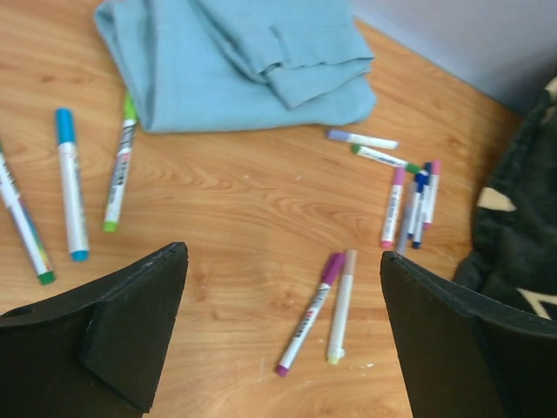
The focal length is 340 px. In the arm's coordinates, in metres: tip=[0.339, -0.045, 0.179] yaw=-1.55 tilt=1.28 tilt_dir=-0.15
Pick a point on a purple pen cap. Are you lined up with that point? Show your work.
Purple pen cap: at (335, 263)
Spot straight below the gripper: (184, 292)
Gap right in the picture: about 0.156 m
Gap up in the picture: about 0.044 m
Picture right, in the arm's axes = (cos(yaw), sin(yaw)) = (cos(-1.55), sin(-1.55)) = (0.021, -1.000)
Picture up, in the arm's axes = (-sin(yaw), cos(yaw)) = (1.000, 0.021)
Move = gap right * picture right + gap up * picture up = 0.156 * (0.021, -1.000) + 0.044 * (1.000, 0.021) = (0.047, -0.155) m
Goal = tip + move = (0.339, -0.045) + (0.047, -0.155) = (0.386, -0.200) m
Length of the move = sqrt(0.047^2 + (-0.155)^2) = 0.162 m
Lined up (within 0.02 m)? 0.162 >= 0.02, so no
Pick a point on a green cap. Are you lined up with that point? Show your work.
Green cap: at (109, 226)
Spot straight below the gripper: (184, 292)
Gap right in the picture: about -0.068 m
Gap up in the picture: about 0.043 m
Picture right, in the arm's axes = (cos(yaw), sin(yaw)) = (cos(-1.55), sin(-1.55)) = (0.021, -1.000)
Picture up, in the arm's axes = (-sin(yaw), cos(yaw)) = (1.000, 0.021)
Move = gap right * picture right + gap up * picture up = -0.068 * (0.021, -1.000) + 0.043 * (1.000, 0.021) = (0.042, 0.069) m
Goal = tip + move = (0.339, -0.045) + (0.042, 0.069) = (0.381, 0.024) m
Length of the move = sqrt(0.042^2 + 0.069^2) = 0.081 m
Lined up (within 0.02 m)? 0.081 >= 0.02, so no
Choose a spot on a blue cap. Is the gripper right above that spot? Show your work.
Blue cap: at (64, 117)
Spot straight below the gripper: (184, 292)
Gap right in the picture: about -0.115 m
Gap up in the picture: about 0.123 m
Picture right, in the arm's axes = (cos(yaw), sin(yaw)) = (cos(-1.55), sin(-1.55)) = (0.021, -1.000)
Picture up, in the arm's axes = (-sin(yaw), cos(yaw)) = (1.000, 0.021)
Move = gap right * picture right + gap up * picture up = -0.115 * (0.021, -1.000) + 0.123 * (1.000, 0.021) = (0.121, 0.118) m
Goal = tip + move = (0.339, -0.045) + (0.121, 0.118) = (0.460, 0.073) m
Length of the move = sqrt(0.121^2 + 0.118^2) = 0.169 m
Lined up (within 0.02 m)? 0.169 >= 0.02, so no
